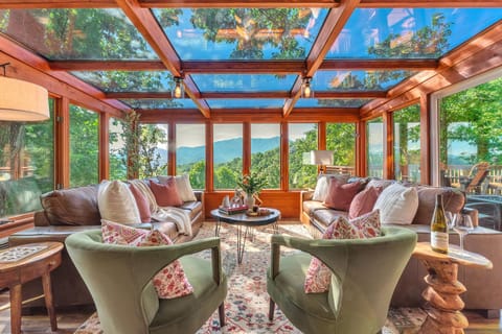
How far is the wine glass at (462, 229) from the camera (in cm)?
154.1
